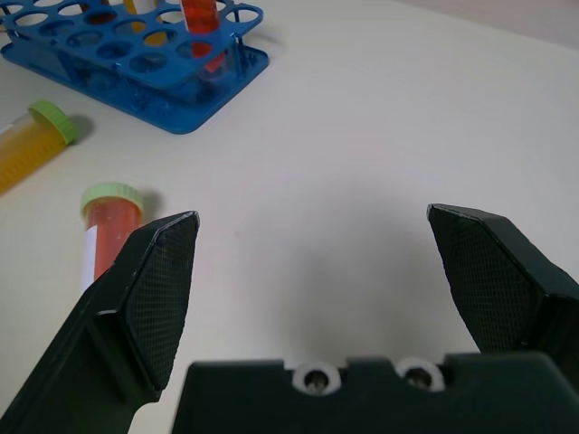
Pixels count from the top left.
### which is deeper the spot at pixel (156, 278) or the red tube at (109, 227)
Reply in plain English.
Comparing the red tube at (109, 227) and the spot at pixel (156, 278), the more distant object is the red tube at (109, 227).

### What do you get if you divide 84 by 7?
12

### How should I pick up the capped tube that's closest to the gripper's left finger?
Grip it gently around its sides and keep the cap on so nothing can spill.

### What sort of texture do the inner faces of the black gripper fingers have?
A fine mesh-like grid

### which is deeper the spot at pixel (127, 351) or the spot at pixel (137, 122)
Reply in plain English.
Between the spot at pixel (137, 122) and the spot at pixel (127, 351), the one that lies farther from the camera is the spot at pixel (137, 122).

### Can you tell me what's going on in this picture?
A black two-fingered gripper is open over a pale tabletop, with capped tubes lying on the left and a blue tube rack behind them.

